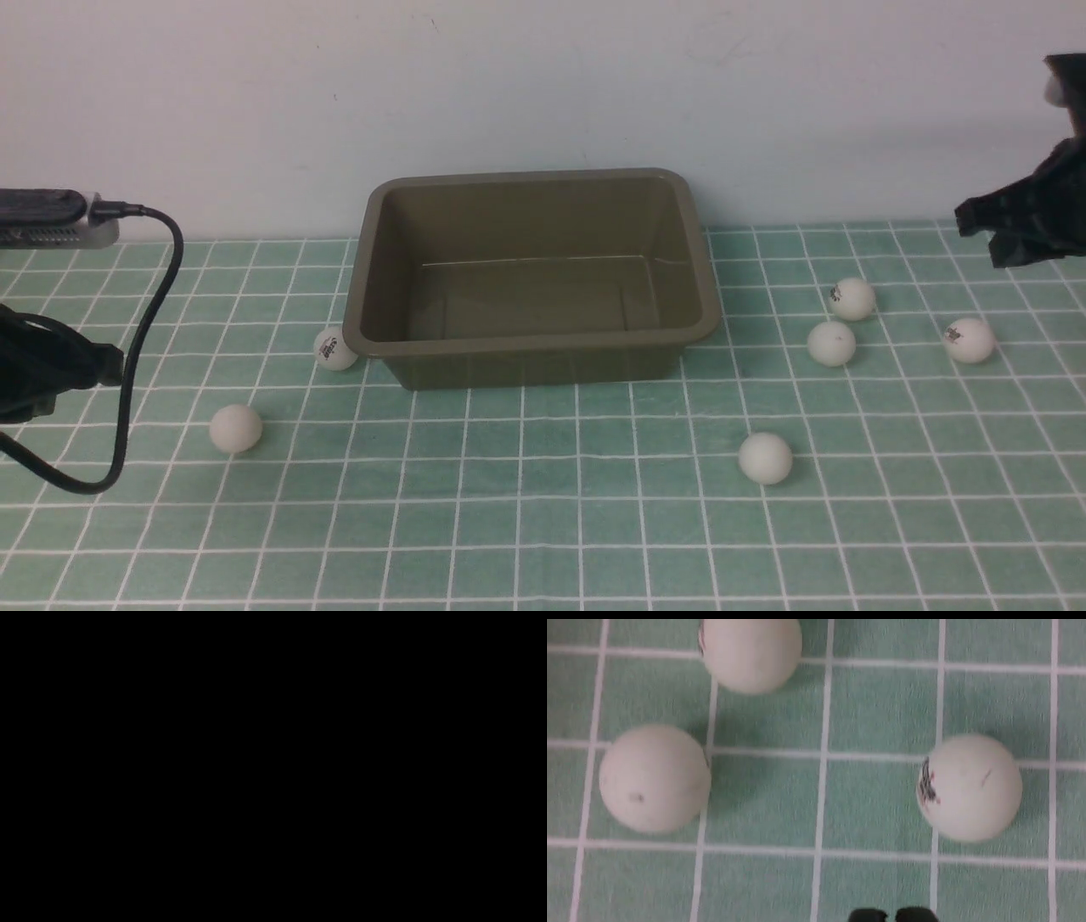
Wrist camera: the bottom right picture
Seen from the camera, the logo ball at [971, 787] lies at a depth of 24.3 cm.
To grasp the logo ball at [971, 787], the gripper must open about 4.0 cm.
